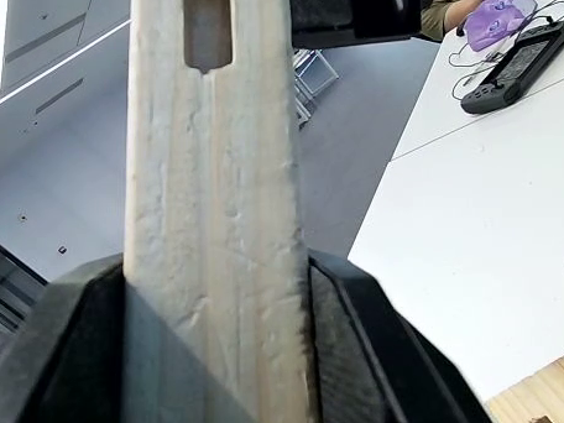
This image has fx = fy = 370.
Please report the distance between the lens and point [160, 88]. Give it in millimeters. No need to be exact.
=> about 89 mm
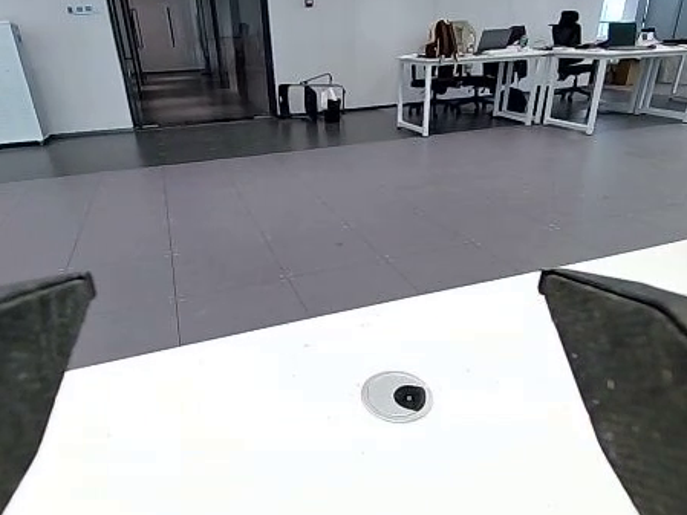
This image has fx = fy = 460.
Please report the distance between the lens and point [658, 373]. Give it in millimeters. No need to be exact.
=> about 65 mm
